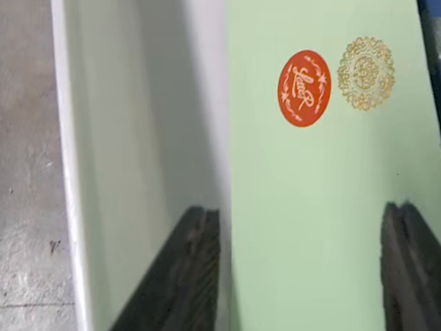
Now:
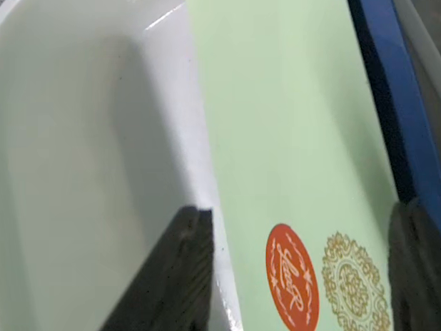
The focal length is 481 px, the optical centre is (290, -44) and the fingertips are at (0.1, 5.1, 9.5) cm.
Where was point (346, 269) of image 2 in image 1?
[362, 60]
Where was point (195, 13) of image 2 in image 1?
out of view
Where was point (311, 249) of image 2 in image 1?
[331, 59]
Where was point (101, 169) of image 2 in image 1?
[121, 26]
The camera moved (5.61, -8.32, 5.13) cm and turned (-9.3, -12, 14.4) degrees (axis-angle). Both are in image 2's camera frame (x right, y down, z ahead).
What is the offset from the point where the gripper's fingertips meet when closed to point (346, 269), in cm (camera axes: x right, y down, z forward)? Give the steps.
Same point in image 1: (362, 60)
Lens distortion: small
Corrected for the turn = (362, 60) rotated by (9.3, 12, -14.4) degrees = (482, -50)
Shift in y = -50 - 269 = -319 px
Pixels from centre = -50 - (-44) = -6 px
Depth = (focal length * move down - pixels from centre * move ahead) / shift = (481 * (-8.32) - (-6) * 5.13) / (-319) = (-4001.92 - (-30.78)) / (-319) = -3971.14 / (-319) = 12.4 cm
Right of the camera ≈ 1.4 cm
Down from the camera ≈ 7.5 cm
Offset = (right, down, depth) - fingertips = (1.4, 7.5, 12.4) - (0.1, 5.1, 9.5) = (1.3, 2.4, 2.9) cm
If I closed now, would that point be between the fingertips? no
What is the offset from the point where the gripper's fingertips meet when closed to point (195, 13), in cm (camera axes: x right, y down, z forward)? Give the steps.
Same point in image 1: out of view, so can't triangulate
Estimated depth ≈ 19.2 cm
Right of the camera ≈ -3.8 cm
Down from the camera ≈ 2.1 cm
Offset = (right, down, depth) - fingertips = (-3.8, 2.1, 19.2) - (0.1, 5.1, 9.5) = (-3.9, -3.0, 9.7) cm
If I closed now, would that point be between the fingertips? no
